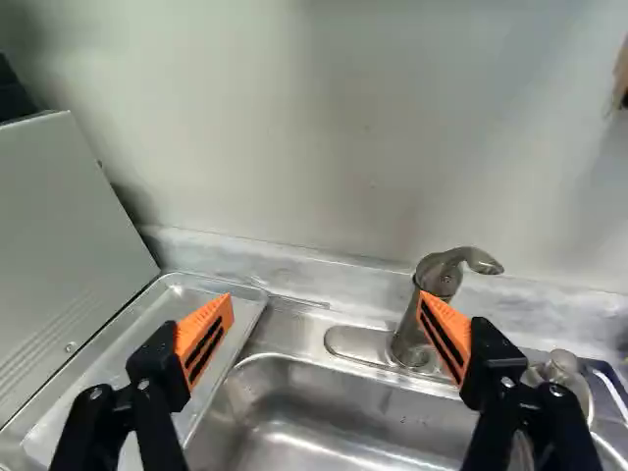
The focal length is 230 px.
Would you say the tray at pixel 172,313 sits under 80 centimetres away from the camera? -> Yes
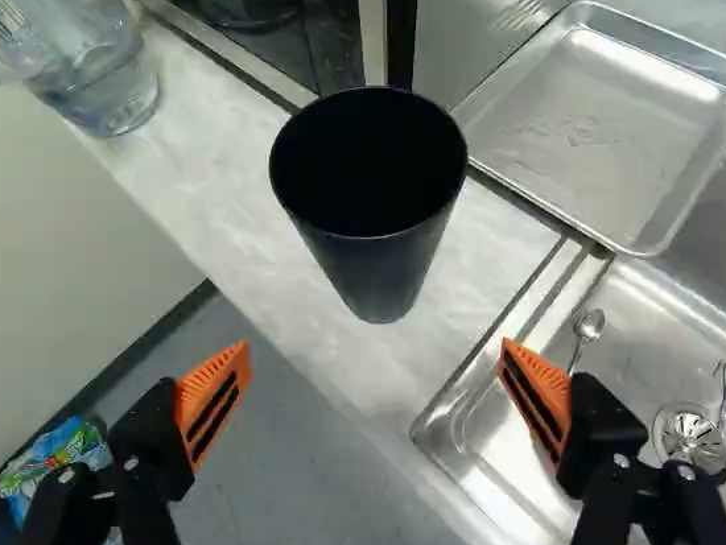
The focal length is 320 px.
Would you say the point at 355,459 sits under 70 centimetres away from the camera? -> No
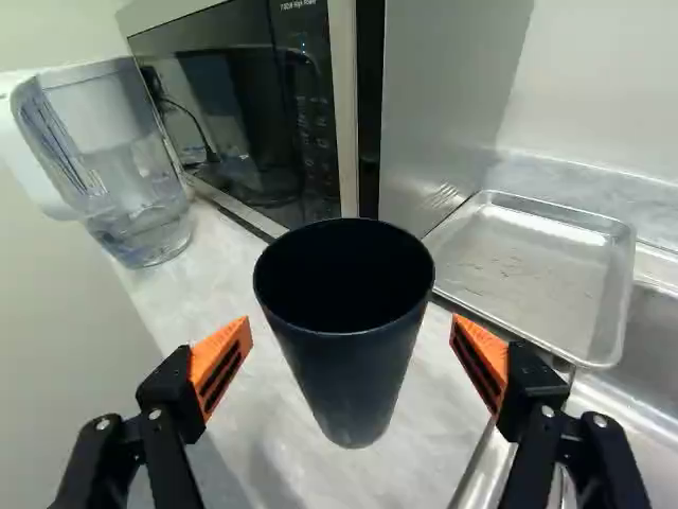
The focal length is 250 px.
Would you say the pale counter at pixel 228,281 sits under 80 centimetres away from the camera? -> Yes
